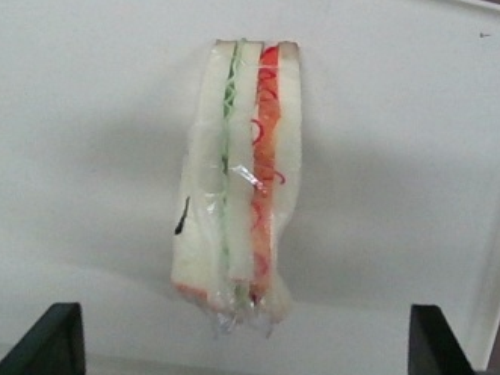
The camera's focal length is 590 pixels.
If a list named the sandwich as the compact one and the tray at 3,89 as the bulky one, would the list contain an error? Return JSON.
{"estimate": "no"}
Which of the sandwich or the tray at 3,89 could be photographed in full against the smaller backdrop? Return JSON.
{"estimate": "the sandwich"}
